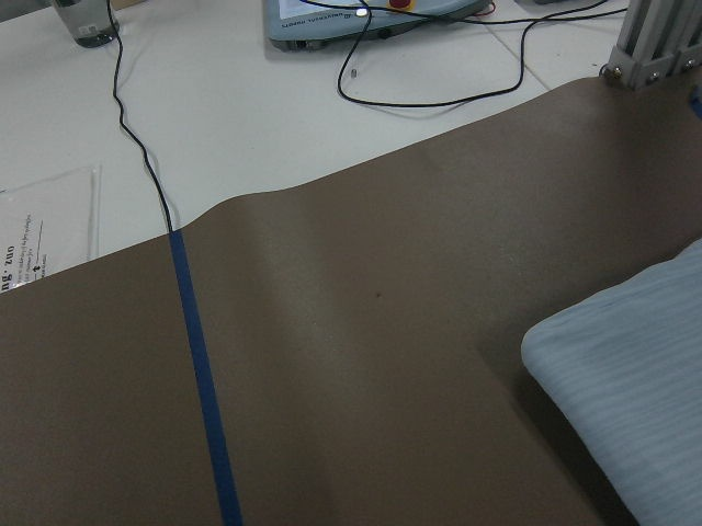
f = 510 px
### Is the point at (611, 146) further away from the camera than the point at (342, 399)?
Yes

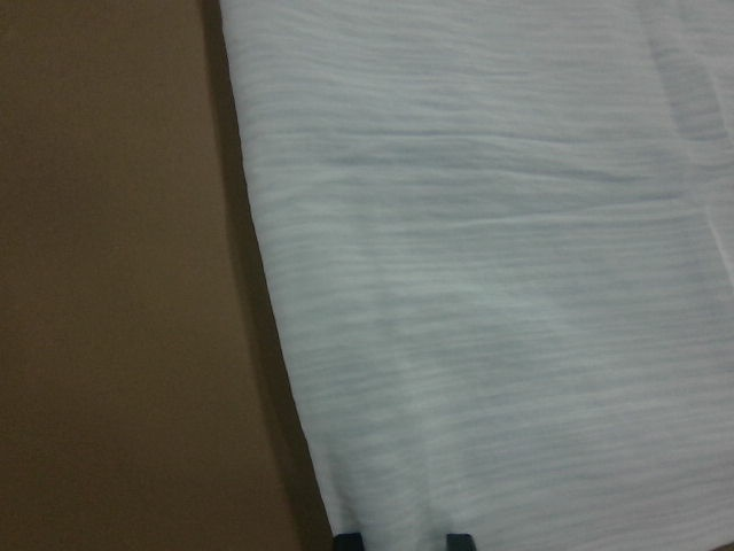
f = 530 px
### Is the point at (522, 271) further away from the camera than the point at (54, 439)?
Yes

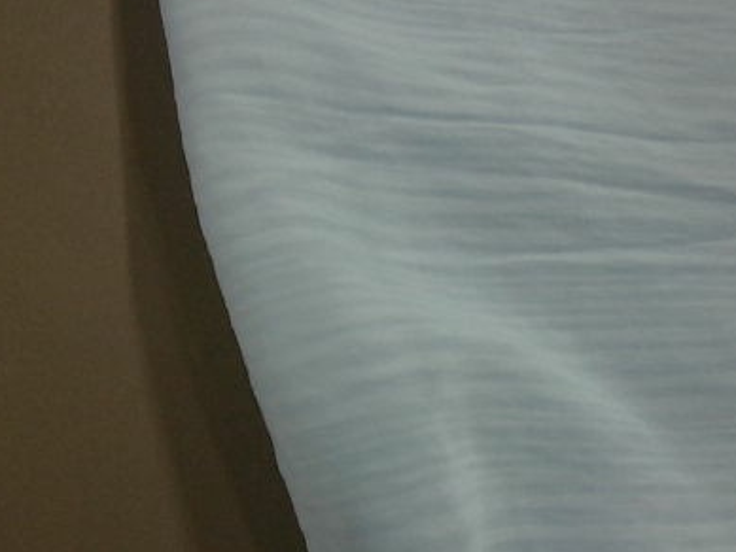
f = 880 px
### Is the point at (712, 280) further away from the camera than the point at (0, 488)?
Yes

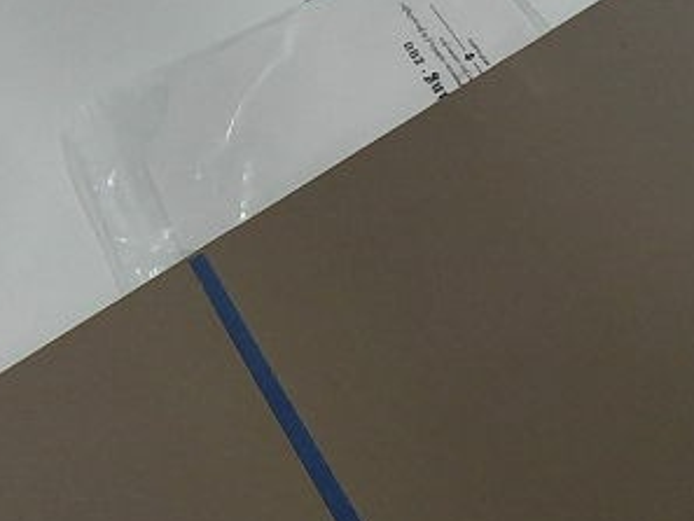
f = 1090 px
### Is the point at (227, 482) further away from the camera than the point at (66, 106)?
No

